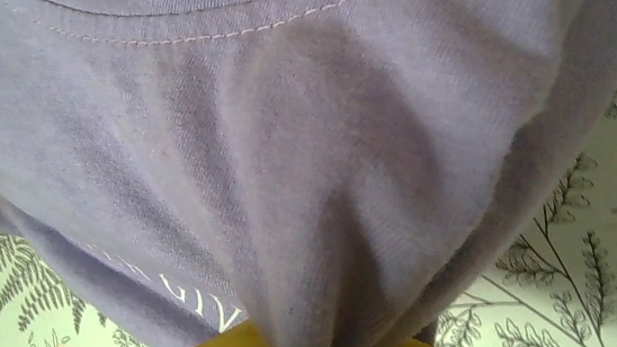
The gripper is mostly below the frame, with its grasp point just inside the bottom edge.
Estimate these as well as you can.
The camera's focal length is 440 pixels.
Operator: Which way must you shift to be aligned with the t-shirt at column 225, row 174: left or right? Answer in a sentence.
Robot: For alignment with the t-shirt at column 225, row 174, the direction of travel is left.
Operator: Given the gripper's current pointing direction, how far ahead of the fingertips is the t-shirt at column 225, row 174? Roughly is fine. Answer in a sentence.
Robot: Looking down the gripper's axis, the fingertips are behind the t-shirt at column 225, row 174 by 1 centimeter.
